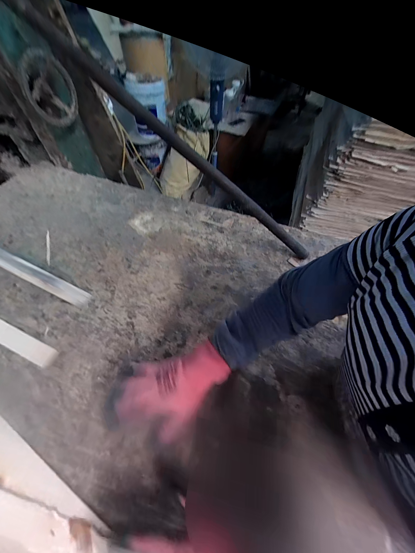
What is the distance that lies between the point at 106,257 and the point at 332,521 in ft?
2.208

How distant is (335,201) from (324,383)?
89.3 centimetres

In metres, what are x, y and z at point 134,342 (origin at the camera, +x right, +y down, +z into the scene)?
(-0.156, 0.142, 0.430)

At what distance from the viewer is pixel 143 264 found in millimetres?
537

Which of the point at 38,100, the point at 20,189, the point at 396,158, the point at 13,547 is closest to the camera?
the point at 13,547

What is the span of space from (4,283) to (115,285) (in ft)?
0.911

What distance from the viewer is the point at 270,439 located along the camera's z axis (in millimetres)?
362

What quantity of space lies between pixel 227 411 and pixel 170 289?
28.5 centimetres

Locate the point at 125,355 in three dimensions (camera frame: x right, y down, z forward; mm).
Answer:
(-169, 162, 416)

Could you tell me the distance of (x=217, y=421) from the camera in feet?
1.205

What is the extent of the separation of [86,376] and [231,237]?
0.480 m

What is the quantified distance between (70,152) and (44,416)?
840mm

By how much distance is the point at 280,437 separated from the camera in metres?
0.363

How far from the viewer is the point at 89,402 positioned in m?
0.371

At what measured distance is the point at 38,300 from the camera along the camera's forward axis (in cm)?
47.8

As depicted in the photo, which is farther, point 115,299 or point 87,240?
point 87,240

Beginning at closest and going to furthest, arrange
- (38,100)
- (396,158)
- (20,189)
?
(38,100) < (20,189) < (396,158)

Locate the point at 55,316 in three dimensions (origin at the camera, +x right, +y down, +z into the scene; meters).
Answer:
(-0.343, 0.091, 0.457)

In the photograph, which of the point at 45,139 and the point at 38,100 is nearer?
the point at 38,100

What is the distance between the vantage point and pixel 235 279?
20.52 inches

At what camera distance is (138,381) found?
0.331 meters

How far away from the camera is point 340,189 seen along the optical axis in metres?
0.920

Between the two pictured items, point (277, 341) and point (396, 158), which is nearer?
point (277, 341)
